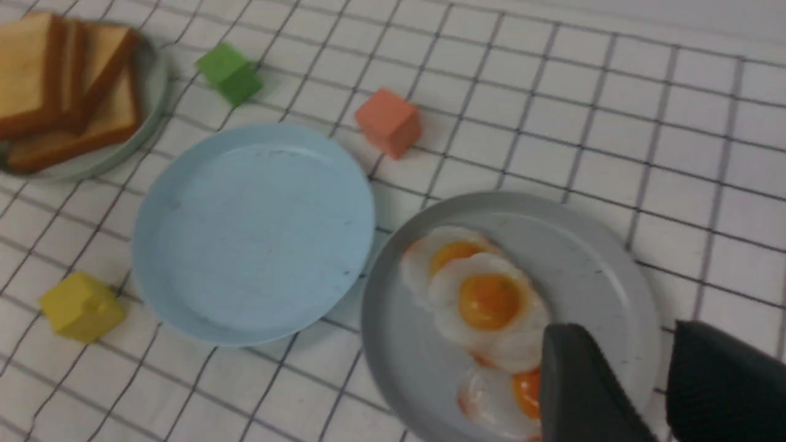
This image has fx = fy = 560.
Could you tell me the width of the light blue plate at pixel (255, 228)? 7.2 inches
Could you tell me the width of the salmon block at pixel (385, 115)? 1.9 inches
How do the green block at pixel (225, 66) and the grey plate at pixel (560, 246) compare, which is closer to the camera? the grey plate
